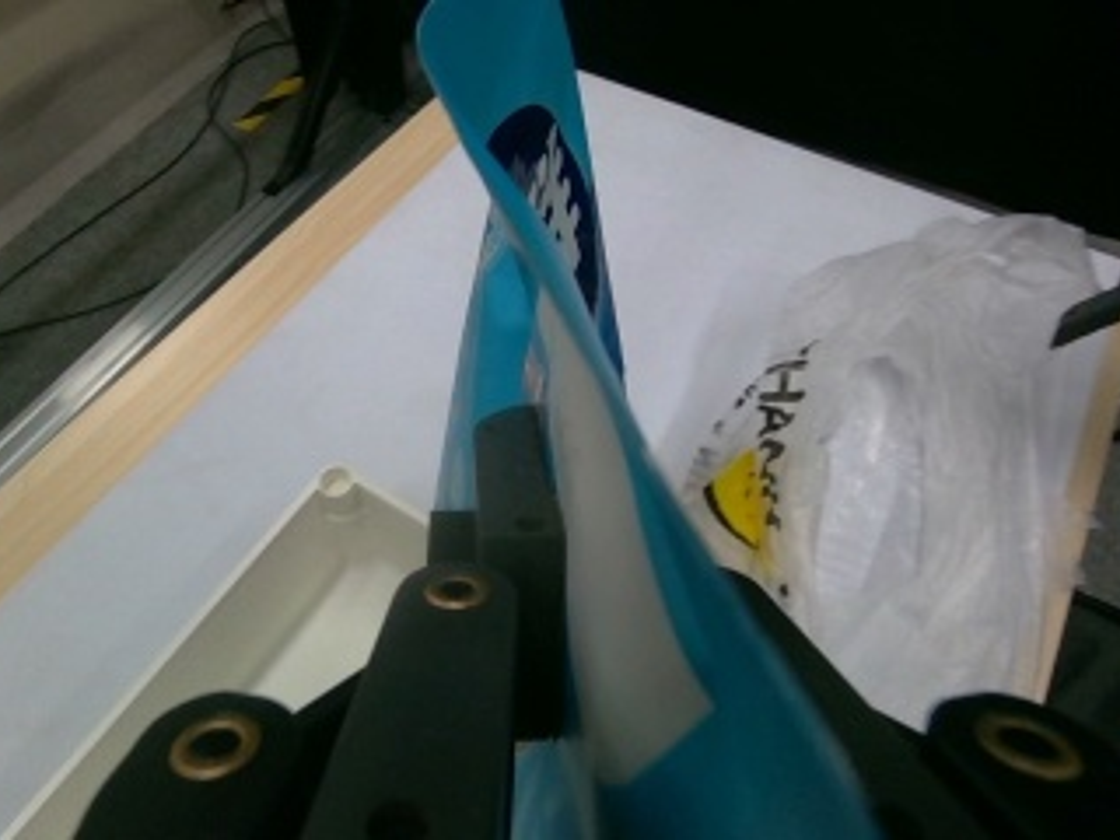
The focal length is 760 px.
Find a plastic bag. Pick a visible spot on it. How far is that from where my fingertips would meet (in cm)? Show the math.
Where the fingertips would meet: at (530, 470), depth: about 11.4 cm
Plastic bag: at (866, 498), depth: about 46.4 cm
Ahead = object depth - fingertip depth = 46.4 - 11.4 = 35.0 cm
Right of the fingertips: about 23.5 cm
Down from the fingertips: about 4.1 cm
Distance = sqrt(ahead^2 + right^2 + down^2) = sqrt(35.0^2 + 23.5^2 + 4.1^2) = 42.4 cm
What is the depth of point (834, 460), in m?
0.479
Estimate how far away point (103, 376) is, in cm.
129.9
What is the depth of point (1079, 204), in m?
1.251
